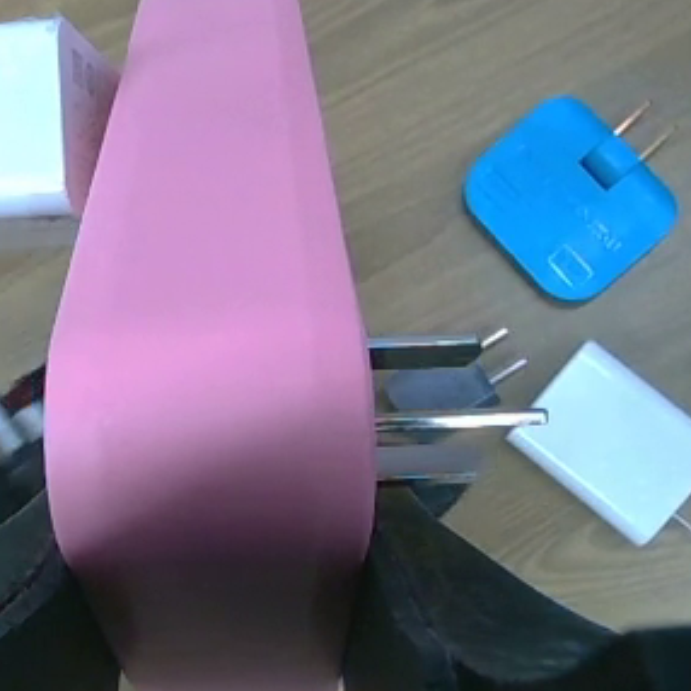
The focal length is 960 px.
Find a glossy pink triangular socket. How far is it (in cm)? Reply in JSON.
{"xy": [211, 433], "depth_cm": 9.4}
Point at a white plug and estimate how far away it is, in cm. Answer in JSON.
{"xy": [619, 445], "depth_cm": 31.9}
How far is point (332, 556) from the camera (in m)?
0.099
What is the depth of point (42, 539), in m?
0.103
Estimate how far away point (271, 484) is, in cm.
9.4
